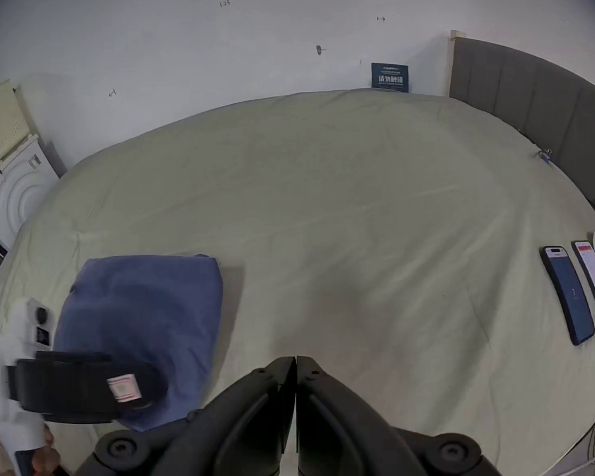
- If you stretched a string from the spot at <101, 173> straight to the spot at <319, 342>, how long would it be, in cm?
- ~88.2 cm
- How far is the spot at <122, 215> from me, looking through this camera, in cm?
- ~35.3 cm
- The spot at <101, 246> is less than 70 cm from camera, true?
- yes
- I'm checking: the spot at <101, 173> further than 30 cm from the camera?
- yes
- Tell me the distance from the camera to the spot at <434, 171>. Measure in cm.
- ~32.8 cm
- How do the spot at <319, 342> and the spot at <112, 210> compare, which is closer to the camera?
- the spot at <319, 342>
- Measure the straight-line distance from the spot at <434, 171> to the spot at <122, 215>. Measure in cm.
- ~56.3 cm
